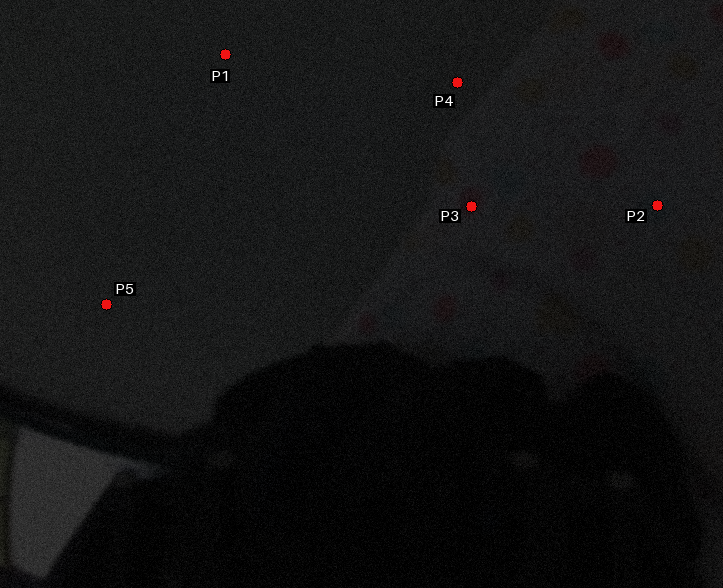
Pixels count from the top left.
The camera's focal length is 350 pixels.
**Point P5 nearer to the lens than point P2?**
No

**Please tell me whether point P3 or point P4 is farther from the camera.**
Point P4

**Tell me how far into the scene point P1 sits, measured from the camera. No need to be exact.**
Approximately 26cm

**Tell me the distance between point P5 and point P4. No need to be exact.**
Approximately 60cm

